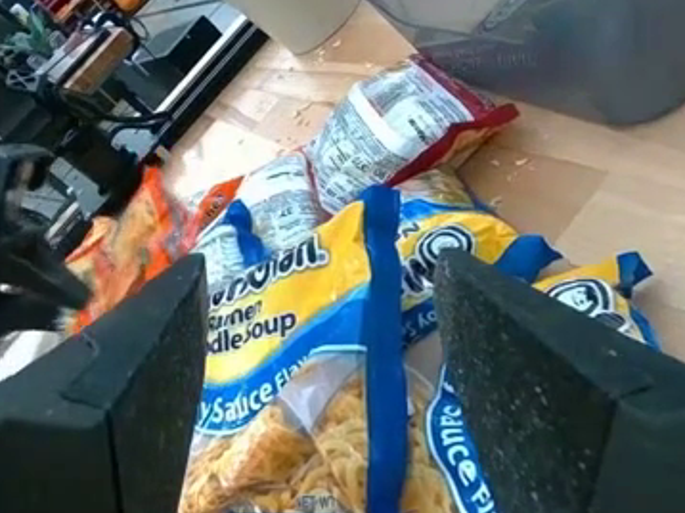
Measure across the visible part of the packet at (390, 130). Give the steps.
Real size: about 10.5 cm
Opposite edges: (312, 169), (474, 90)
Apparent size = sqrt((474 - 312)^2 + (169 - 90)^2) = 180 px
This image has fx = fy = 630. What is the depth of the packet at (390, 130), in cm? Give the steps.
Depth = focal length * real size / apparent size = 630 * 10.5 / 180 = 36.8 cm
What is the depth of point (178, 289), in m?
0.090
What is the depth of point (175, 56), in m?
2.698
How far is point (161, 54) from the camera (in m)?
2.722
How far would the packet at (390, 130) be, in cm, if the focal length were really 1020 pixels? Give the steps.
Depth = focal length * real size / apparent size = 1020 * 10.5 / 180 = 59.5 cm
